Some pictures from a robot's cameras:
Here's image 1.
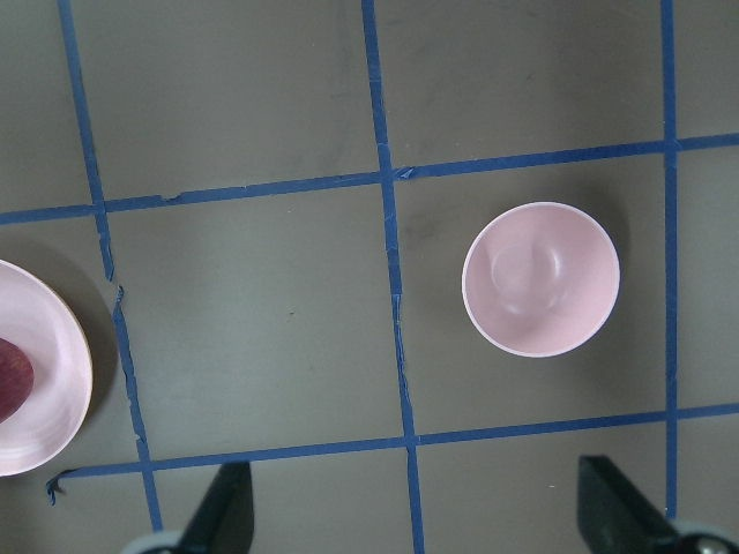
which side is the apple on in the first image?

left

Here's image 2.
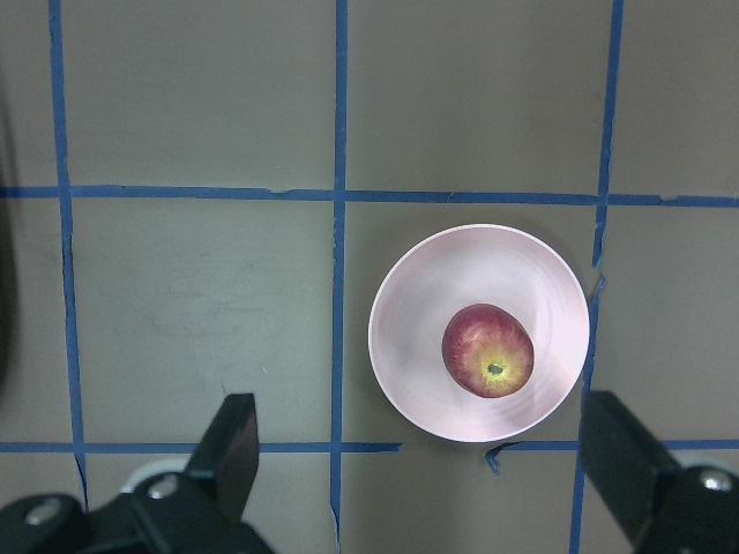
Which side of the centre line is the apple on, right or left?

right

